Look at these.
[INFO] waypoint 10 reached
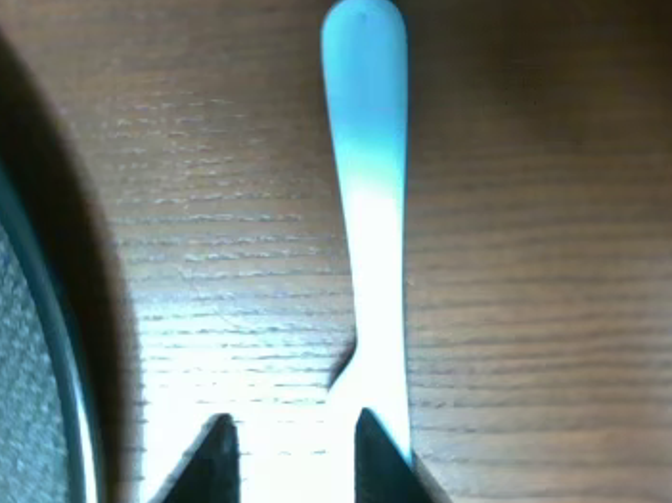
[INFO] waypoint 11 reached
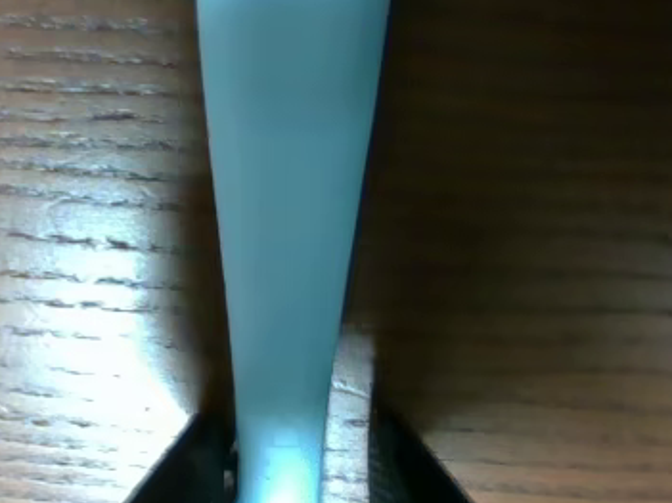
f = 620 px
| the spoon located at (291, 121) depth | 7.5 centimetres |
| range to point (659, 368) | 9.3 centimetres |
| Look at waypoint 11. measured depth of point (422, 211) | 8.3 centimetres |
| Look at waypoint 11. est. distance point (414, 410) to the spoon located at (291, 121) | 4.7 centimetres |
